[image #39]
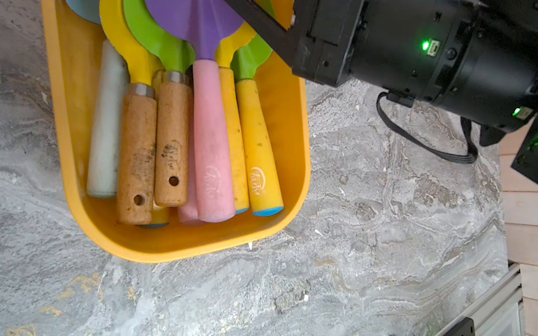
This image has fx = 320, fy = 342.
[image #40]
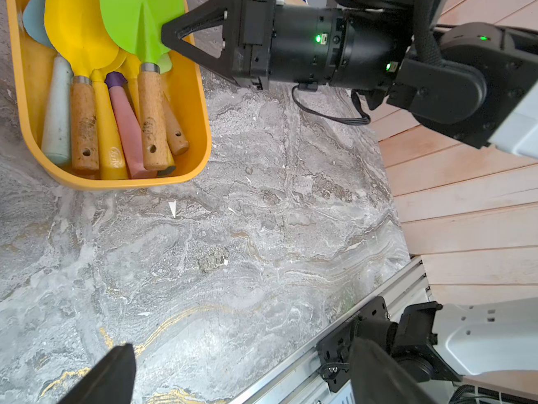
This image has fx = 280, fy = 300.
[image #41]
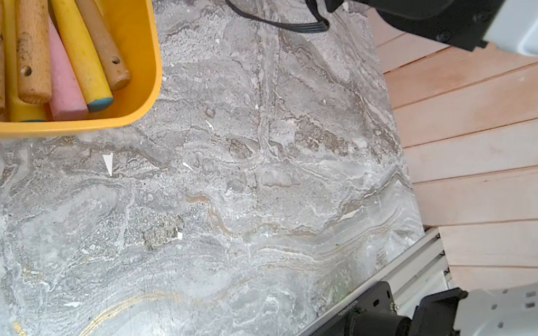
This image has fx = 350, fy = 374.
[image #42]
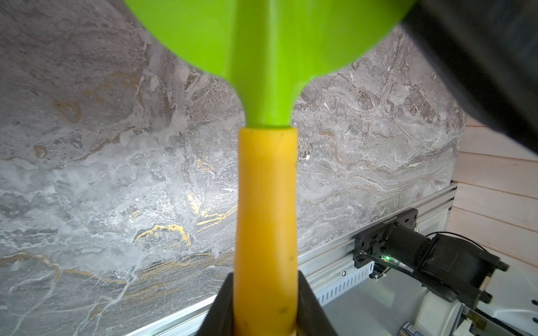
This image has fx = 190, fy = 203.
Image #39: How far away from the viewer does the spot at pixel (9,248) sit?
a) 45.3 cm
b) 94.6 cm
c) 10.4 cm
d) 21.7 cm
d
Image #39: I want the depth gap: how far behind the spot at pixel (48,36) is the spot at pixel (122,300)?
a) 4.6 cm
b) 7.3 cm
b
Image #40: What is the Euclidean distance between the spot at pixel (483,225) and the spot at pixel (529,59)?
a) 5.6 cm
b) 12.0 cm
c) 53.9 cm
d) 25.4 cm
c
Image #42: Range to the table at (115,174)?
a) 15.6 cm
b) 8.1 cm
a
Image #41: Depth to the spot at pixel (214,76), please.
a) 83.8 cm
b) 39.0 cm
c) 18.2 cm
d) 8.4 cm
b
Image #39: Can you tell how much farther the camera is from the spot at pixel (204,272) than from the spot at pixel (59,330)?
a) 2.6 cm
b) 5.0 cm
b
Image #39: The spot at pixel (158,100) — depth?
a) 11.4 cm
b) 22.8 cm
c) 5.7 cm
b
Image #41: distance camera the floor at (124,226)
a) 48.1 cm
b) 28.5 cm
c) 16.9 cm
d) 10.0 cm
b
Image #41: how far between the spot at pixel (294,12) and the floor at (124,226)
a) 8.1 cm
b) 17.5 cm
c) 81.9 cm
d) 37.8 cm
d
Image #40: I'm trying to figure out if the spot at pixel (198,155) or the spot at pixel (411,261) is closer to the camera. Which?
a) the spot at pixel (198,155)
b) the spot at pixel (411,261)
a
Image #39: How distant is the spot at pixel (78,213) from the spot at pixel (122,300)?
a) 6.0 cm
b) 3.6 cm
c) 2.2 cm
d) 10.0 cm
d
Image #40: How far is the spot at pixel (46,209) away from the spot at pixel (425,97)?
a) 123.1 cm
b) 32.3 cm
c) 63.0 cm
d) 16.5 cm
b
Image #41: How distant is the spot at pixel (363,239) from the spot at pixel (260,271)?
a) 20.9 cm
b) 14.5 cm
a
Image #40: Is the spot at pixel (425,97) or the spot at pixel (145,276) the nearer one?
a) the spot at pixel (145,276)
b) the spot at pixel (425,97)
b
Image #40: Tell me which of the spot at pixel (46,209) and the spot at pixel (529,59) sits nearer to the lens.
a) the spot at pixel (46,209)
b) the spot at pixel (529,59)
b
